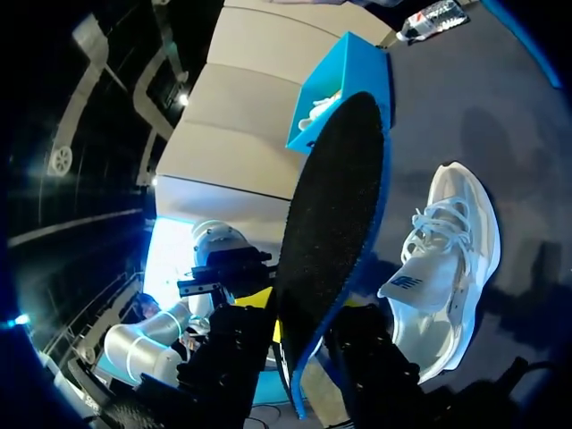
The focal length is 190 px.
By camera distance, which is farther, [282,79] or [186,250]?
[282,79]

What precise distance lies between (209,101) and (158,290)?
6.571ft

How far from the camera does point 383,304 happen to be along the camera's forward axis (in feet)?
0.991

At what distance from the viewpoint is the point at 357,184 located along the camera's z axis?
7.6 centimetres

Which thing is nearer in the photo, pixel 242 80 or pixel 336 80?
pixel 336 80

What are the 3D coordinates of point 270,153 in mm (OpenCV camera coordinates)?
(-291, -689, 1845)

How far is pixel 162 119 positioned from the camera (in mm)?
3710

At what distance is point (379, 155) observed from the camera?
0.065 m

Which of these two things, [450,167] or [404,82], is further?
[404,82]

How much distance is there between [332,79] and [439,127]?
1.623 ft

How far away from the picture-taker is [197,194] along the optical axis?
159.1 cm

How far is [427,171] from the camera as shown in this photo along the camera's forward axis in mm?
262

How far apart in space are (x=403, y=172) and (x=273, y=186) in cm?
157.5

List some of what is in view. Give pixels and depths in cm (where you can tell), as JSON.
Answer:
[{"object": "insole", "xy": [336, 206]}, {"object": "white shoe", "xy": [448, 260], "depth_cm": 12.9}]

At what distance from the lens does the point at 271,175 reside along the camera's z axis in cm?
181.4

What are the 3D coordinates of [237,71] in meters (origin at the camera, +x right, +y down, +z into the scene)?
(-0.719, -1.746, 1.607)

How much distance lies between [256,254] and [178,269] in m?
1.707

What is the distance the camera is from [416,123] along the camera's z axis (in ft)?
0.940
